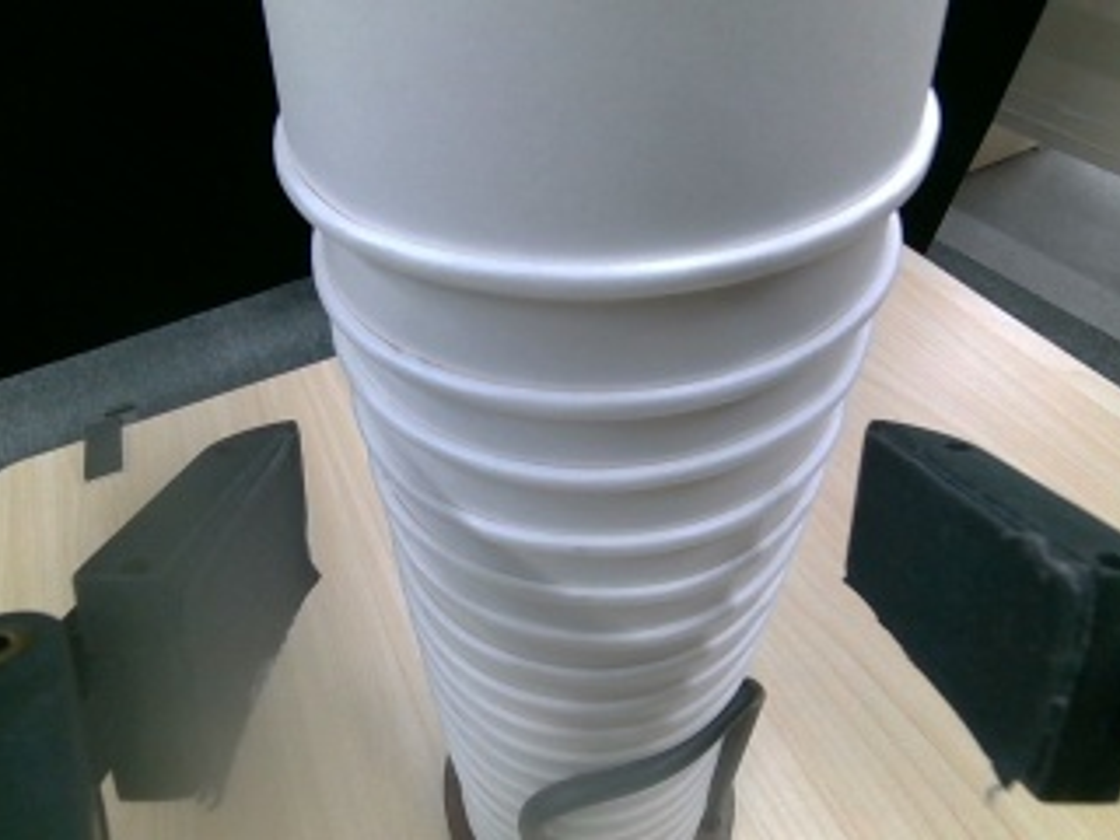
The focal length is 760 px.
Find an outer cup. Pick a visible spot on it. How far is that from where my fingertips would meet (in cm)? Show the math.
Where the fingertips would meet: at (570, 463), depth ≈ 11.2 cm
Outer cup: at (656, 341), depth ≈ 8.6 cm
Forward = object depth - fingertip depth = 8.6 - 11.2 = -2.6 cm
Right of the fingertips ≈ 0.8 cm
Down from the fingertips ≈ -1.5 cm
Total distance = √(forward² + right² + down²) = √((-2.6)² + 0.8² + (-1.5)²) = 3.1 cm
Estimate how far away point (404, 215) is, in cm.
8.3
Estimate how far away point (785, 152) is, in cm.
7.5
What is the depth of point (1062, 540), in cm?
6.9
